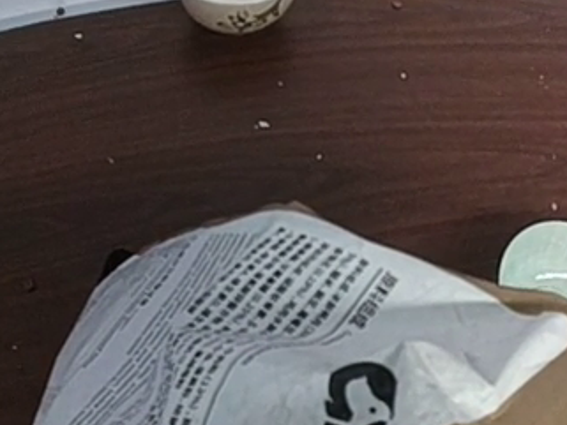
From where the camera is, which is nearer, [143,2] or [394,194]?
[394,194]

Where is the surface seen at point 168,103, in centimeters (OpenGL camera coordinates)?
(-10.0, 9.4, -50.3)

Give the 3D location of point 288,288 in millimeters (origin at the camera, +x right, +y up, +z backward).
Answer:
(1, -22, -171)

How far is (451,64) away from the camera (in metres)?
0.540

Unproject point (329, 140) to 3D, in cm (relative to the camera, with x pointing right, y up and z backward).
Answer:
(3.7, 5.9, -48.6)

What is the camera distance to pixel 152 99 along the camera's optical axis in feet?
1.654

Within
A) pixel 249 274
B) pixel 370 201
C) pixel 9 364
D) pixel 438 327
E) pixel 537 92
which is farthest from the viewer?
pixel 537 92

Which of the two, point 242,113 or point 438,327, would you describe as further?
point 242,113

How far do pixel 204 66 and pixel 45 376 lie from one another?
29.5cm

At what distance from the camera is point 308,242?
0.184m

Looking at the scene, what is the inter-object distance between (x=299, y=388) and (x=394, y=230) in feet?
1.047

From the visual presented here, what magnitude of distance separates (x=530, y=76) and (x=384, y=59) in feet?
0.483

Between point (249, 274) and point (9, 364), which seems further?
point (9, 364)

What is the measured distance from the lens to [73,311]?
0.406 m

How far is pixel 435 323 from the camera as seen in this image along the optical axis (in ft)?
0.460

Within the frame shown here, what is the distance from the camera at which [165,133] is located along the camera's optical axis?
0.485 meters

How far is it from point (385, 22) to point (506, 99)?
5.58 inches

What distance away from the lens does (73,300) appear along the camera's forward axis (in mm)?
410

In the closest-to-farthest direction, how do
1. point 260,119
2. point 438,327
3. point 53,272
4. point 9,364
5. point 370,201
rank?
point 438,327
point 9,364
point 53,272
point 370,201
point 260,119

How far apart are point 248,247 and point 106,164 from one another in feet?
1.027

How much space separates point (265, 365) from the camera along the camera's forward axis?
5.77 inches

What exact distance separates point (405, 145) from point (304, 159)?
0.086 meters

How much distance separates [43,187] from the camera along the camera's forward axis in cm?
45.8
